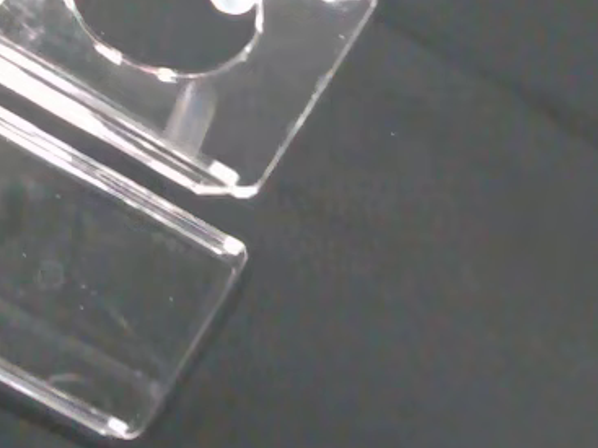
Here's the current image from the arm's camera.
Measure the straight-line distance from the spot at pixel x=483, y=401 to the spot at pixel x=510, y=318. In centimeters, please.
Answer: They're about 4.4 centimeters apart.
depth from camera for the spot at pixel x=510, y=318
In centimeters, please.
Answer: 45.0 centimeters or so.
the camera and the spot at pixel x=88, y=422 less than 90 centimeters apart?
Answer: yes
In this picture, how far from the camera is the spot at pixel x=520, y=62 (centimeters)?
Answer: Estimated at 52.2 centimeters.
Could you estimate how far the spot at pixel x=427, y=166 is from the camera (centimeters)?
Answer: It's 47.5 centimeters away.
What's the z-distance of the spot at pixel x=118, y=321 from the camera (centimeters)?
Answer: Depth: 39.9 centimeters.
